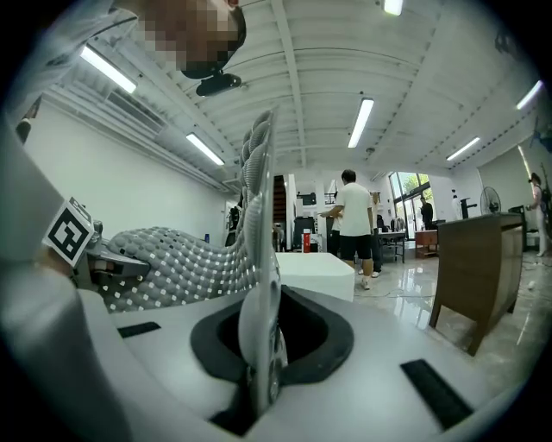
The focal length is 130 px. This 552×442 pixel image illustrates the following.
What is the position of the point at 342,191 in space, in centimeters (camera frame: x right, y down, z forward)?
(85.1, -39.5, 158.3)

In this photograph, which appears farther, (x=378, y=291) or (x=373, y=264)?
(x=373, y=264)

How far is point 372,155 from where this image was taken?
9.115 ft

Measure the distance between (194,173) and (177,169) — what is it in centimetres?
47.3

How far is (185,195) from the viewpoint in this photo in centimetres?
315.4

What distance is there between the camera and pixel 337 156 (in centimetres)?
314.4

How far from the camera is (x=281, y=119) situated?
6.669ft

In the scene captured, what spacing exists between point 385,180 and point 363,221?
7760 millimetres

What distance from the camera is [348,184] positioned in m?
1.596

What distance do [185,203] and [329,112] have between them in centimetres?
396.9

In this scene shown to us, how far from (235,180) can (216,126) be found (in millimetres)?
2076

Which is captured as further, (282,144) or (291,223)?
(291,223)

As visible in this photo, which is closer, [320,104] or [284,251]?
[320,104]

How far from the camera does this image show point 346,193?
1.542m

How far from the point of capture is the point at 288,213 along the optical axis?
3.867 meters

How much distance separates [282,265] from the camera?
2.018 ft

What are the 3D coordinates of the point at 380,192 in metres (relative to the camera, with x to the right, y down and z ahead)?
(6.162, -1.754, 6.532)
